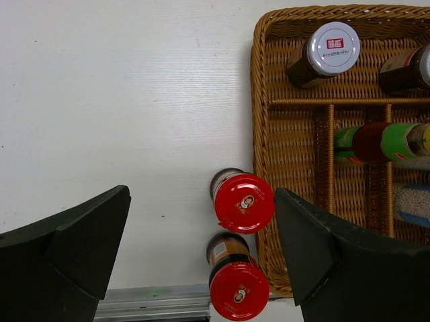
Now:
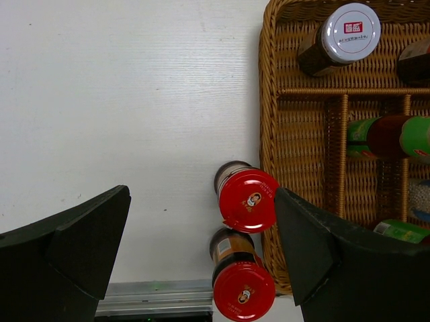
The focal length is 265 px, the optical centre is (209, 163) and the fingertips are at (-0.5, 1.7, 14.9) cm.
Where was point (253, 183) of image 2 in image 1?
[246, 187]
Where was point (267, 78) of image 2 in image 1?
[258, 89]
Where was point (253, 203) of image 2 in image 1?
[247, 205]
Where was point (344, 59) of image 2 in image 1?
[328, 72]
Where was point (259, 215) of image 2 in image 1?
[252, 217]
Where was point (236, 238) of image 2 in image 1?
[232, 242]
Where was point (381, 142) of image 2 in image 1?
[365, 148]
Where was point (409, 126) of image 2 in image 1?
[388, 132]
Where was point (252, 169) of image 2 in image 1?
[245, 173]
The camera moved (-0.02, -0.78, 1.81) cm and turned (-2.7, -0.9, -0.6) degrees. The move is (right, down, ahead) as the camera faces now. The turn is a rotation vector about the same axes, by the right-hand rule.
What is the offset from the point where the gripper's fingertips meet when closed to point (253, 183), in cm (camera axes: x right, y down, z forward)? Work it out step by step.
Same point in image 1: (246, 187)
Lens distortion: small
Without the rotation = (246, 187) rotated by (2.7, 0.9, 0.6) degrees = (250, 175)
Disparity in y = 175 - 183 = -8 px, too small to triangulate
Depth by eye: about 26.4 cm
Right of the camera = (x - centre x) * depth / focal length = (253 - 209) * 26.4 / 265 = 4.4 cm
Down from the camera = (y - centre y) * depth / focal length = (183 - 163) * 26.4 / 265 = 2.0 cm
From the fingertips = (right, down, depth) - fingertips = (4.4, 2.0, 26.4) - (-0.5, 1.7, 14.9) = (4.9, 0.3, 11.5) cm
Between the fingers? no
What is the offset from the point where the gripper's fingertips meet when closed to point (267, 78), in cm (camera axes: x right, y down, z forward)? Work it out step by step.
Same point in image 1: (258, 89)
Lens distortion: small
Without the rotation = (258, 89) rotated by (2.7, 0.9, 0.6) degrees = (264, 76)
Disparity in x = 264 - 267 = -3 px, too small to triangulate
Depth by eye: about 32.9 cm
Right of the camera = (x - centre x) * depth / focal length = (267 - 209) * 32.9 / 265 = 7.2 cm
Down from the camera = (y - centre y) * depth / focal length = (78 - 163) * 32.9 / 265 = -10.6 cm
From the fingertips = (right, down, depth) - fingertips = (7.2, -10.6, 32.9) - (-0.5, 1.7, 14.9) = (7.7, -12.3, 18.0) cm
Between the fingers? no
